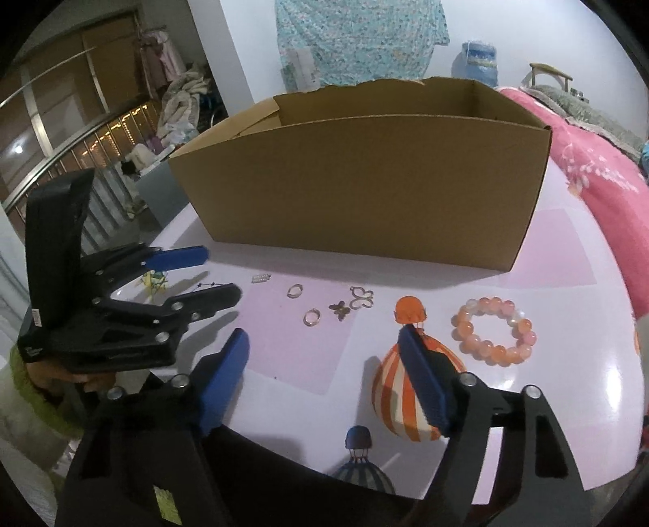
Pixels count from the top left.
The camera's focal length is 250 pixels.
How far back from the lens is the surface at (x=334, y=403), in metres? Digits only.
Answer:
0.126
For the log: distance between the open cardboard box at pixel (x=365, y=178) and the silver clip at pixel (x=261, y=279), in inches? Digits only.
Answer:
4.7
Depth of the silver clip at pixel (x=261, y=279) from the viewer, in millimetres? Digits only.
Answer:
206
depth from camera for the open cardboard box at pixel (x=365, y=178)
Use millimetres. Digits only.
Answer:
137
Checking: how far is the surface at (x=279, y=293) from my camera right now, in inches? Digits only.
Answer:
7.5
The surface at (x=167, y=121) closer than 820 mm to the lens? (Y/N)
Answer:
N
